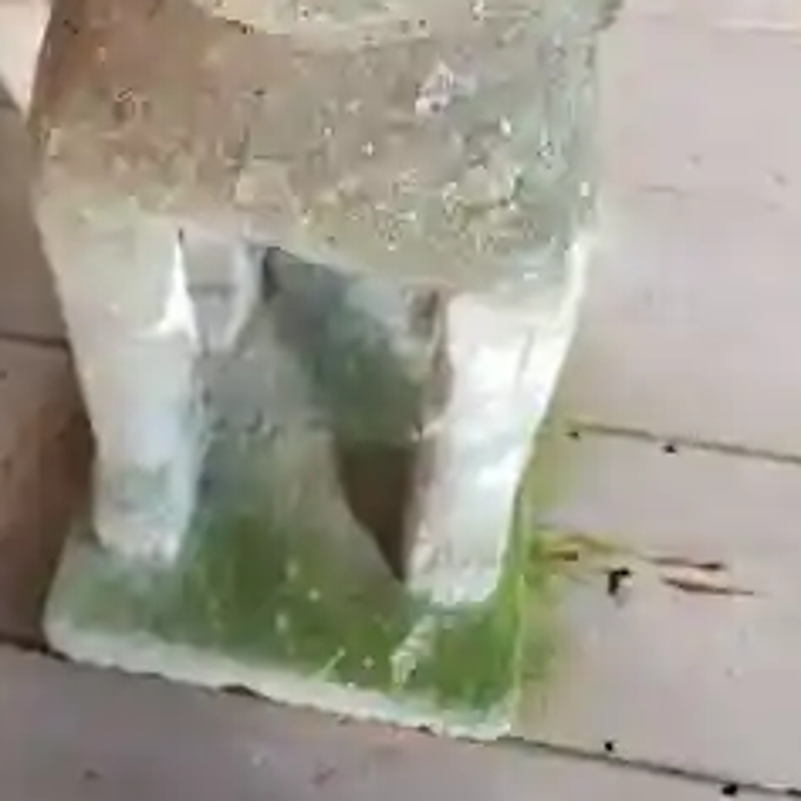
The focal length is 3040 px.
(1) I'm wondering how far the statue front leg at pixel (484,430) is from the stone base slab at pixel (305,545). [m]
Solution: Around 0.16 m.
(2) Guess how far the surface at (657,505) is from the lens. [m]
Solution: Around 1.40 m.
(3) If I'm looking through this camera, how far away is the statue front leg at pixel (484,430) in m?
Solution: Around 1.23 m.
